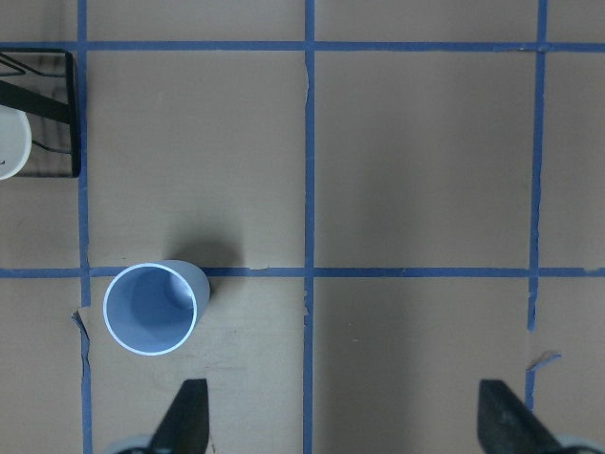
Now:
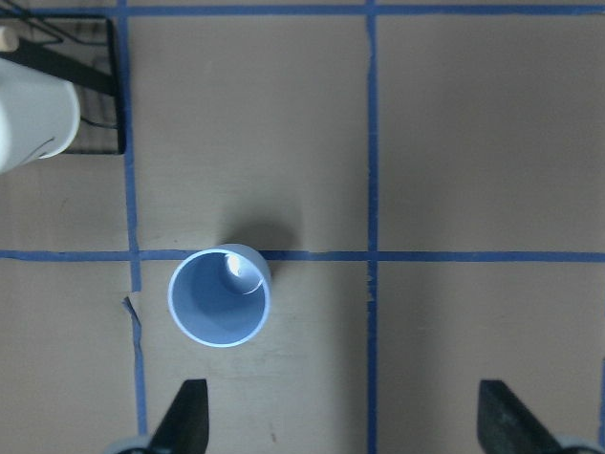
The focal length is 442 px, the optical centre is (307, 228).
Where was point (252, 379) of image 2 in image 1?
hidden
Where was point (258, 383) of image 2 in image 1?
hidden
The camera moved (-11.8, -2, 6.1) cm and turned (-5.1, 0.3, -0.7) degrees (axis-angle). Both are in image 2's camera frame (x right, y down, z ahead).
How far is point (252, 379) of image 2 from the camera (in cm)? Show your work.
Same point in image 1: hidden, so can't triangulate
Depth ≈ 43.4 cm
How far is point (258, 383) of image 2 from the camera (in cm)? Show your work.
Same point in image 1: hidden, so can't triangulate
Depth ≈ 43.4 cm
